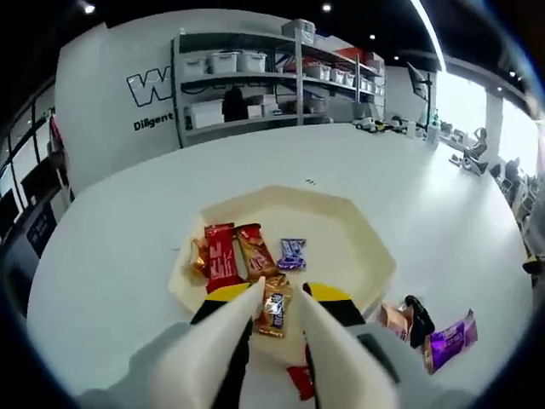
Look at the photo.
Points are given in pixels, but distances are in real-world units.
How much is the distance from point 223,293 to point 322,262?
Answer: About 10.7 cm
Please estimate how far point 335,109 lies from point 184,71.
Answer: About 224.2 cm
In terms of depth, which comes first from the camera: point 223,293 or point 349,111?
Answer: Point 223,293
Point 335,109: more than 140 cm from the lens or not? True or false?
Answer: True
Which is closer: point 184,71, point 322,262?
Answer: Point 322,262
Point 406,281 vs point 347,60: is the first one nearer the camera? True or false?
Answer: True
